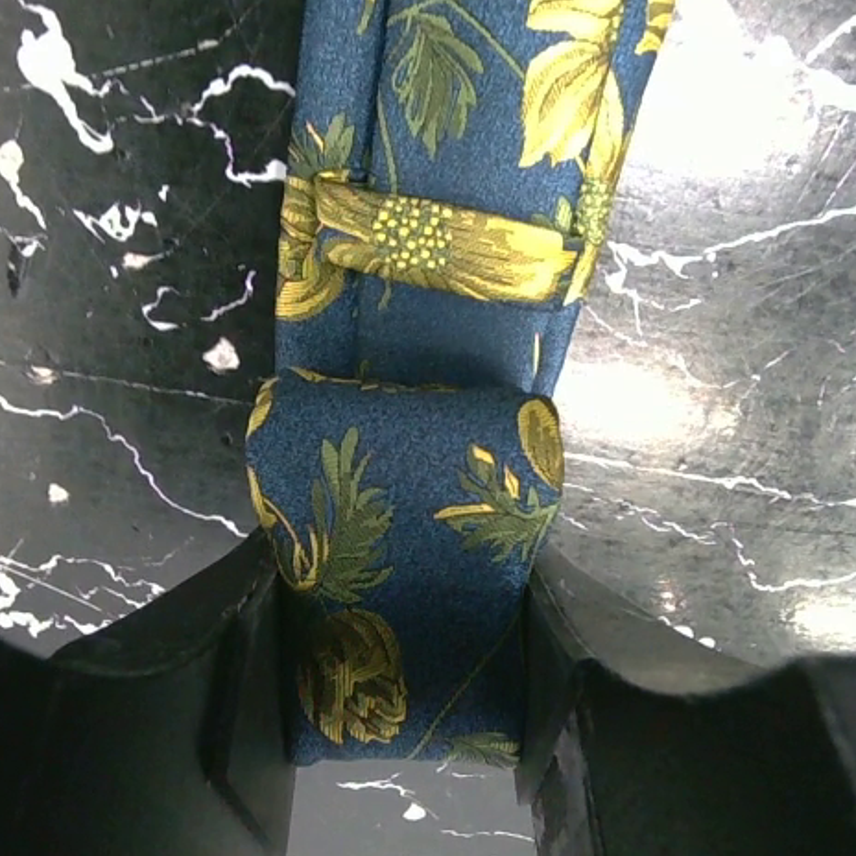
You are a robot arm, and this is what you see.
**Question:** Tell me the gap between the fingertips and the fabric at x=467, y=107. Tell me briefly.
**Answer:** The fabric at x=467, y=107 lies roughly 0.079 m from the fingertips.

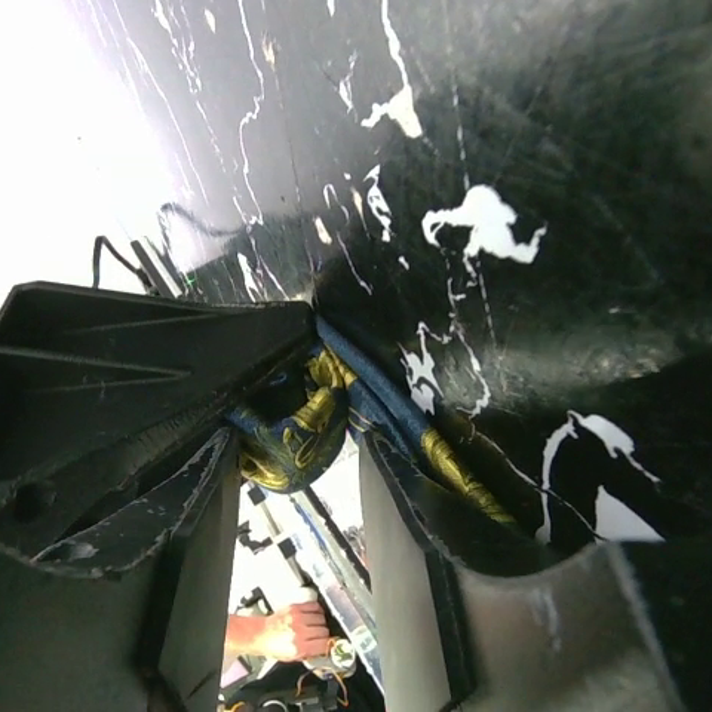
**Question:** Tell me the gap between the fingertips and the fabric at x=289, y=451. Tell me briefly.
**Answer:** The fabric at x=289, y=451 lies roughly 0.005 m from the fingertips.

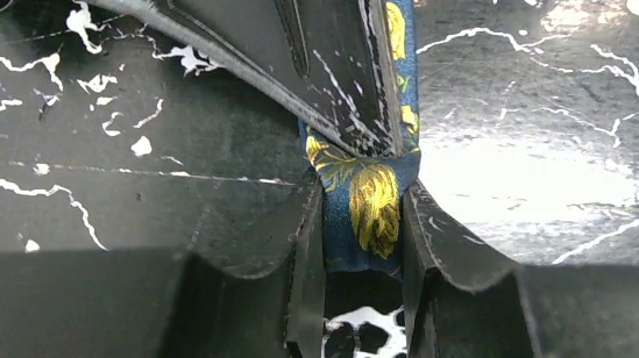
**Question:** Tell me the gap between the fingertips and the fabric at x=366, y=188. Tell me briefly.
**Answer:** The fabric at x=366, y=188 lies roughly 0.030 m from the fingertips.

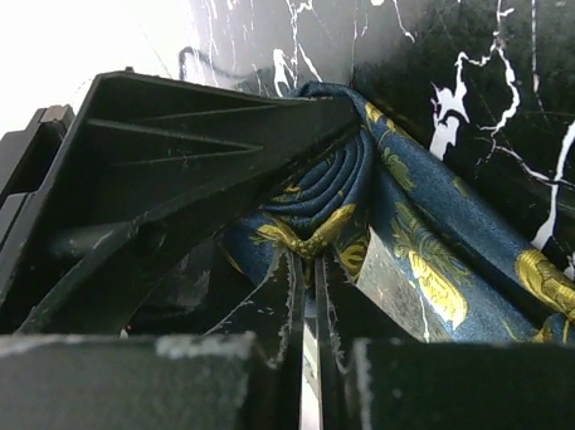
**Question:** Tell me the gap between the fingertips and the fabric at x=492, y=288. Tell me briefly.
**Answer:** The fabric at x=492, y=288 lies roughly 0.054 m from the fingertips.

